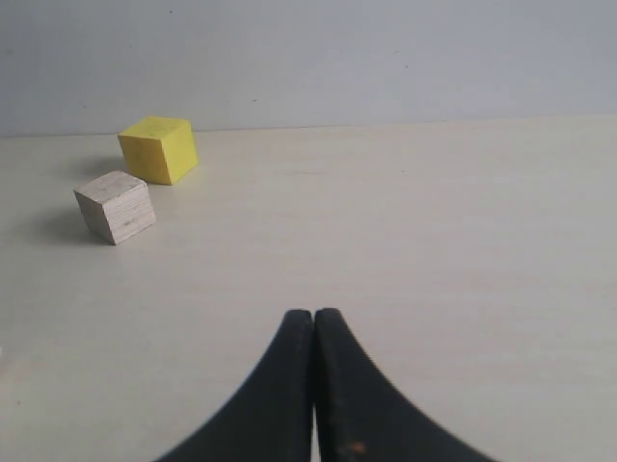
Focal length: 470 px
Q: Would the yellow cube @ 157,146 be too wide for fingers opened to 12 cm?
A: No.
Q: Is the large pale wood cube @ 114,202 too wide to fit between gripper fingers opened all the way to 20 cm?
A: No.
